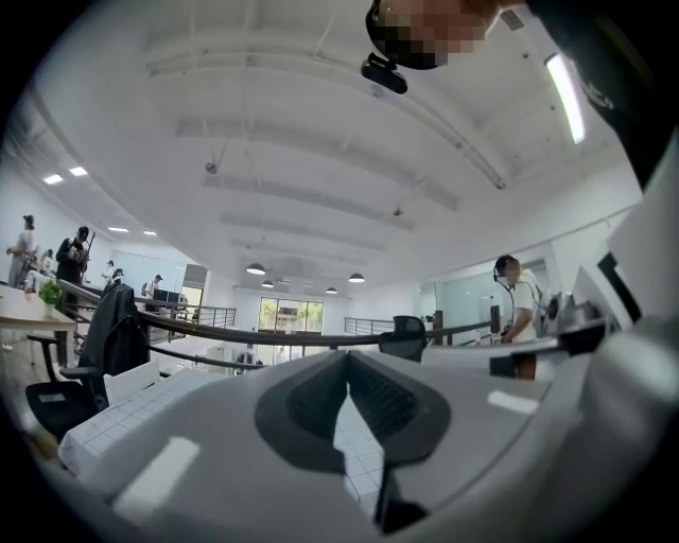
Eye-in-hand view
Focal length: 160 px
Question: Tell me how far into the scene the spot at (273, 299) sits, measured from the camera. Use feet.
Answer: 20.4 feet

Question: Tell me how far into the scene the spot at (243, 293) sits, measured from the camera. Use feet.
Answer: 19.1 feet

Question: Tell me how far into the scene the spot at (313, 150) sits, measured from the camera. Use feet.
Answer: 6.7 feet

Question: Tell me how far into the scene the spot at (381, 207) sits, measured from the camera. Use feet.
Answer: 11.9 feet

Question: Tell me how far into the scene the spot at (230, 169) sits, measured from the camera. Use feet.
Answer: 7.8 feet

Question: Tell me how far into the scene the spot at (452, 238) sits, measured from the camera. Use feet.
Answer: 11.6 feet

